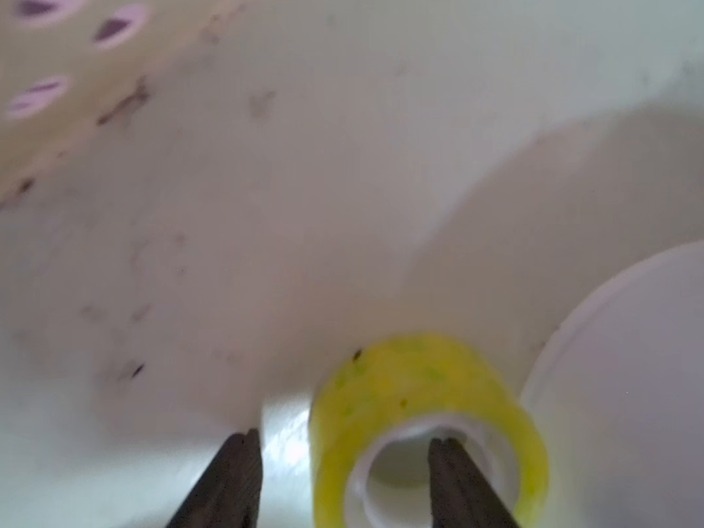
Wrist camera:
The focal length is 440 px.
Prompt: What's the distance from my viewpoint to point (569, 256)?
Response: 96 millimetres

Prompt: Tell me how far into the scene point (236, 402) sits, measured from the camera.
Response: 98 millimetres

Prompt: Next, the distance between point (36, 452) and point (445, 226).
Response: 96 millimetres

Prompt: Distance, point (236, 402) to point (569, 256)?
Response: 77 millimetres

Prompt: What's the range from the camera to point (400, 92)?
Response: 81 millimetres

